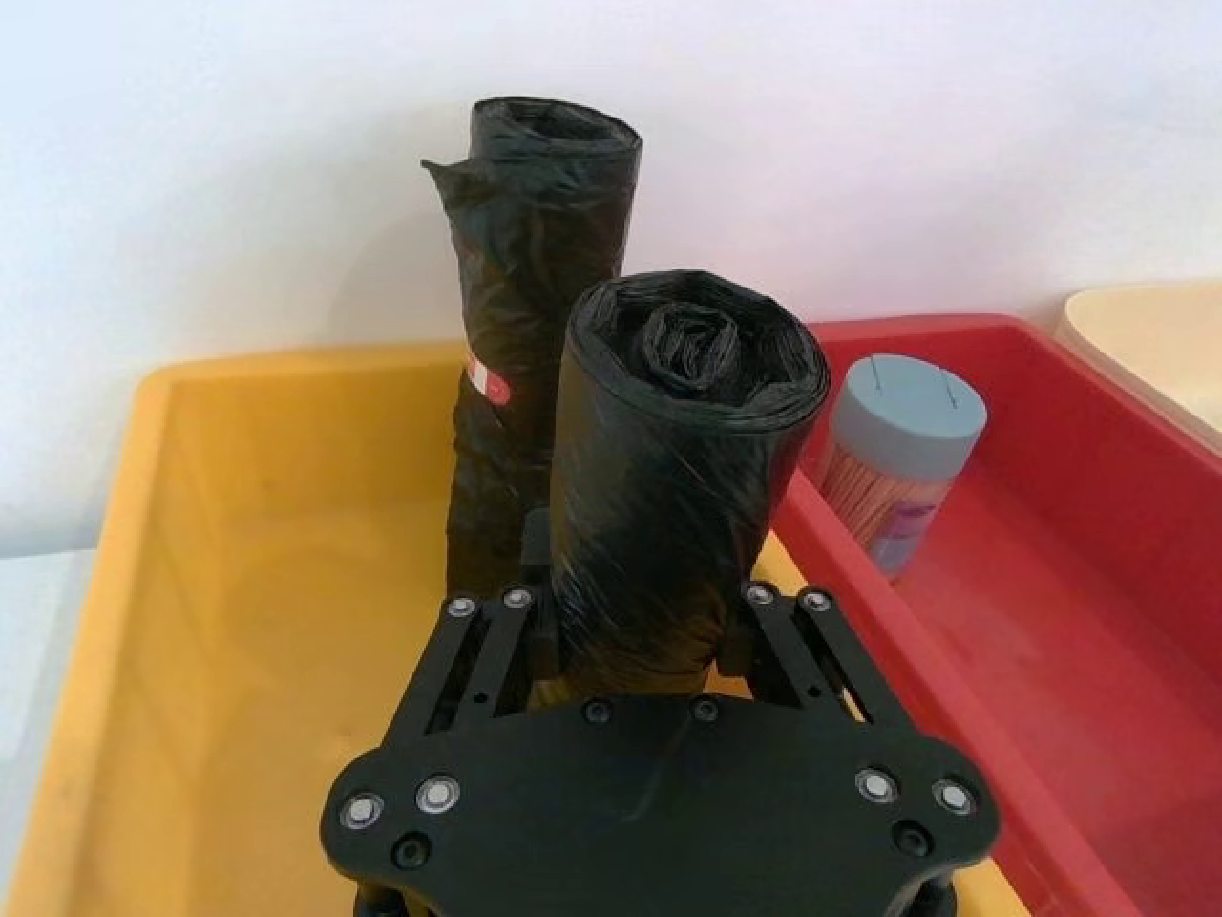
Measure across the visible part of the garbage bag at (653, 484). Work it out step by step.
True size ≈ 4.1 cm
Edge pixels: (551, 473), (779, 498)
Size in the image = √((779 - 551)² + (498 - 473)²) = 229 px
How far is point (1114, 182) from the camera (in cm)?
33.8
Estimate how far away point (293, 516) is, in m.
0.295
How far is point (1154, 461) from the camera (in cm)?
30.4
